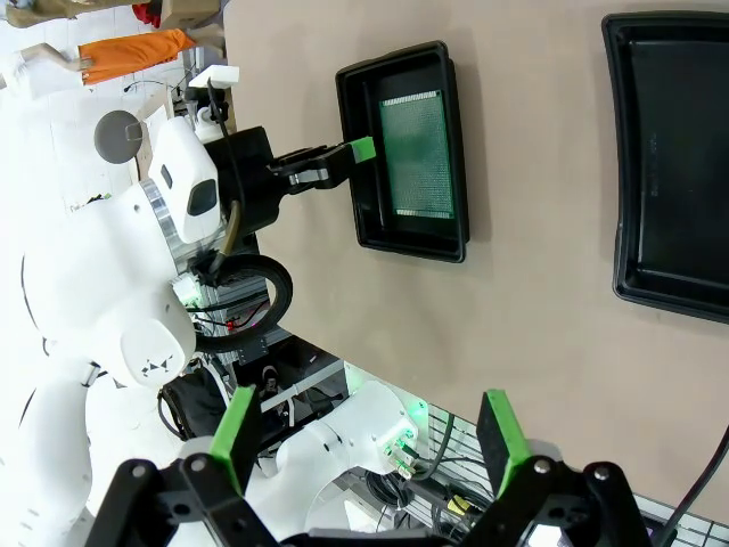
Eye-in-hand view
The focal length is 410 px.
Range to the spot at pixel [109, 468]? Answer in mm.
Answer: 2370 mm.
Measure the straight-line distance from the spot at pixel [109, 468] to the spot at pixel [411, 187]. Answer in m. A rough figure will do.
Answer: 3.12 m.
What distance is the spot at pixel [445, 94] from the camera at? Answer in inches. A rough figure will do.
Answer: 12 in.
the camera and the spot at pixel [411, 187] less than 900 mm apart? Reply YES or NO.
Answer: YES.
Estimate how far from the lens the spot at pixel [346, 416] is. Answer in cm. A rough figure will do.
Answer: 73 cm.
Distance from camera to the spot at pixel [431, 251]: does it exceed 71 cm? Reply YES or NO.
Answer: NO.
